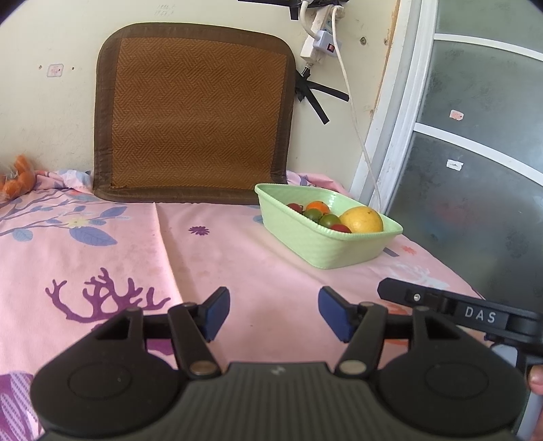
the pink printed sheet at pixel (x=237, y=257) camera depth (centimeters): 26.3
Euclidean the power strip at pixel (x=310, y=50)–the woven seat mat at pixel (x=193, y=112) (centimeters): 26.9
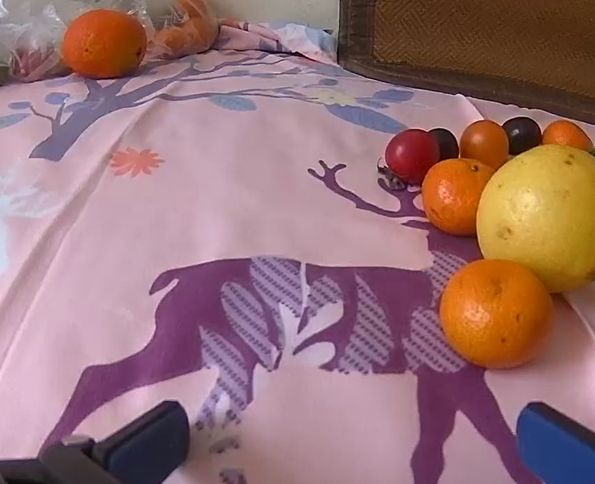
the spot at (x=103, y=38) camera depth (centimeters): 39.2
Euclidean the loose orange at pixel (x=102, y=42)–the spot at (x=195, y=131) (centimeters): 15.6
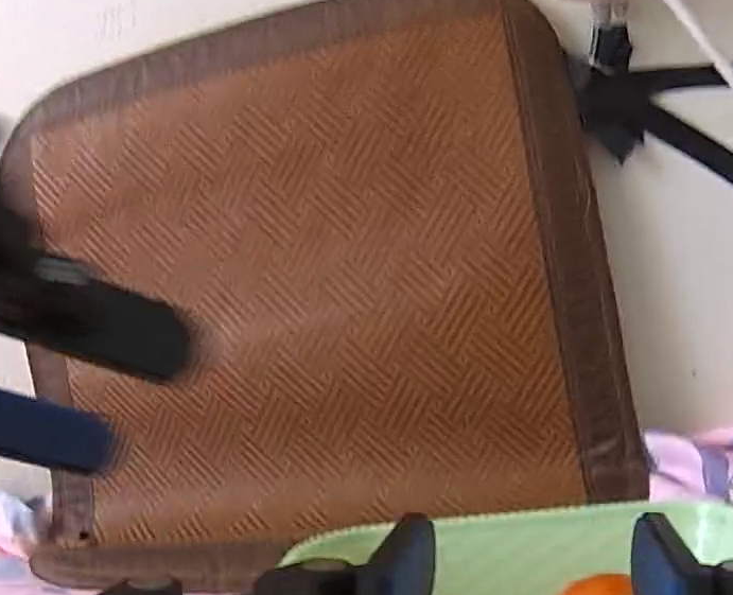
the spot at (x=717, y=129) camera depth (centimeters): 42.9
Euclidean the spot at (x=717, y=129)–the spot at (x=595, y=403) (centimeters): 17.9
